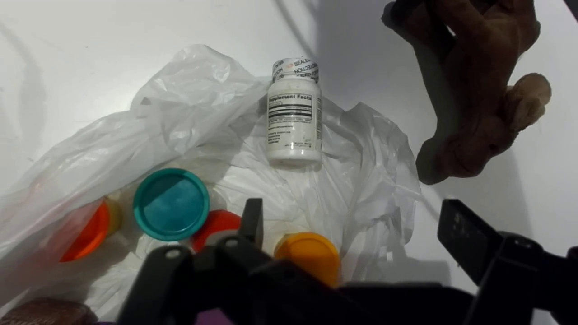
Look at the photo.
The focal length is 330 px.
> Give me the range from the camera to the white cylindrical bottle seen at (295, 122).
26 centimetres
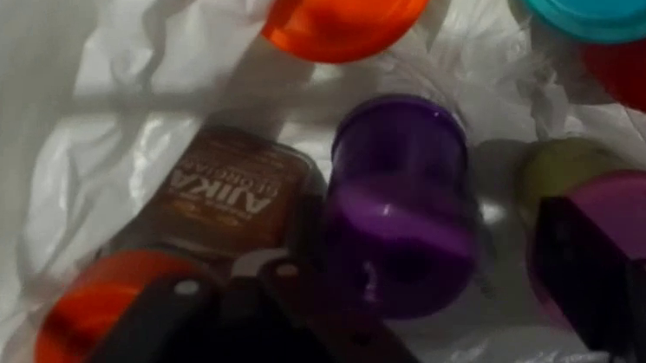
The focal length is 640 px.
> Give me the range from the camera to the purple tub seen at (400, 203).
16 centimetres
